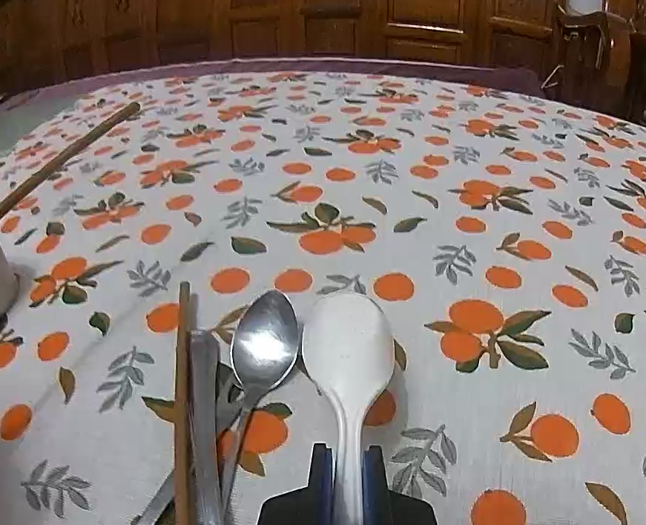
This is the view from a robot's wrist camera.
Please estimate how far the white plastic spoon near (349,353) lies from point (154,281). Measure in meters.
0.155 m
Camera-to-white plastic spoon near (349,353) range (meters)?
0.139 m
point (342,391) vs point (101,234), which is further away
Point (101,234)
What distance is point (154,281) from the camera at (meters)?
0.252 m
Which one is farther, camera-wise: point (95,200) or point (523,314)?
Point (95,200)
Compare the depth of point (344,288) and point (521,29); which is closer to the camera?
Point (344,288)
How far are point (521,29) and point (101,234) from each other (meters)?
1.113 m
